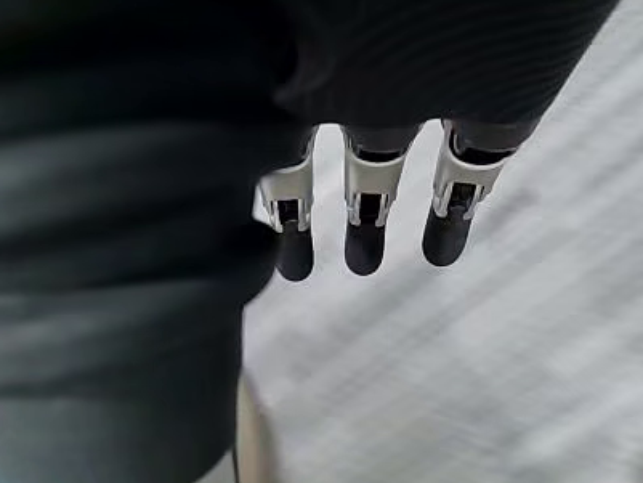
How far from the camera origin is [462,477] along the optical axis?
53.9cm

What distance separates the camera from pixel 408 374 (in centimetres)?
60.5

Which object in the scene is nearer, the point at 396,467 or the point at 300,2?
the point at 300,2

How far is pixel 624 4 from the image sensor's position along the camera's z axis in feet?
2.044

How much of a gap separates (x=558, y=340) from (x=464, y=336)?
10.5 centimetres

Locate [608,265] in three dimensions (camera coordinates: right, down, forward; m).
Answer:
(0.325, 0.028, 0.548)

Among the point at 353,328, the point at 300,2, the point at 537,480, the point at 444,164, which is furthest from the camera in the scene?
the point at 353,328

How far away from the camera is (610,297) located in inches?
21.18

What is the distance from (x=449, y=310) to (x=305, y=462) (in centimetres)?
28.8

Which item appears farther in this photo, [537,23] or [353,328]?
[353,328]

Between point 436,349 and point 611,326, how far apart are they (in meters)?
0.194

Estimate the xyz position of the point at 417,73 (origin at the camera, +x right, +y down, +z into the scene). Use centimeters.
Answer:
(1.4, -2.4, 7.4)

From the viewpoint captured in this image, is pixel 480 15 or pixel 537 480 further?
pixel 537 480

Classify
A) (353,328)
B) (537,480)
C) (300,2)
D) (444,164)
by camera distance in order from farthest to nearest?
(353,328), (537,480), (444,164), (300,2)

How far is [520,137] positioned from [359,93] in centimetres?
6.2

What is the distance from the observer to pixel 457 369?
1.901ft

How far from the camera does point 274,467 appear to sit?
0.660 metres

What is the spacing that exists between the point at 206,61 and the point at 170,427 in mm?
43

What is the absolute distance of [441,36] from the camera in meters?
0.069

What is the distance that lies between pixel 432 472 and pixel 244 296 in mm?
578

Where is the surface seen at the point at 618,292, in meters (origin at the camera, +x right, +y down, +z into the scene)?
(0.331, 0.058, 0.536)

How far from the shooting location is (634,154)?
0.570 metres

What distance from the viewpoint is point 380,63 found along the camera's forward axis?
71 mm
